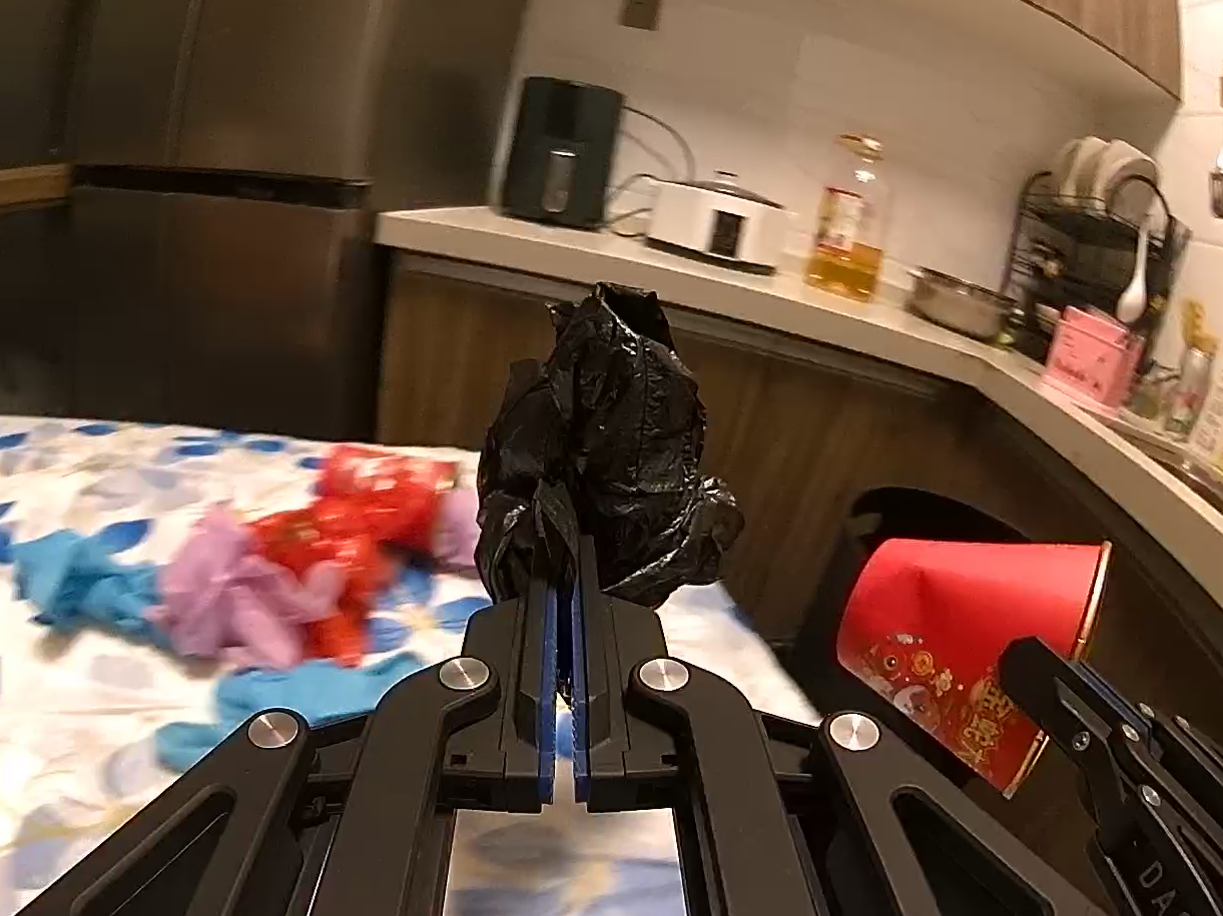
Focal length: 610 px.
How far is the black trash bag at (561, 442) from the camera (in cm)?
13.6
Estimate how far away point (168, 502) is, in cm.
35.4
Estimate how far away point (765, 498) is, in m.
0.94
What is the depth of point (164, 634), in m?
0.24
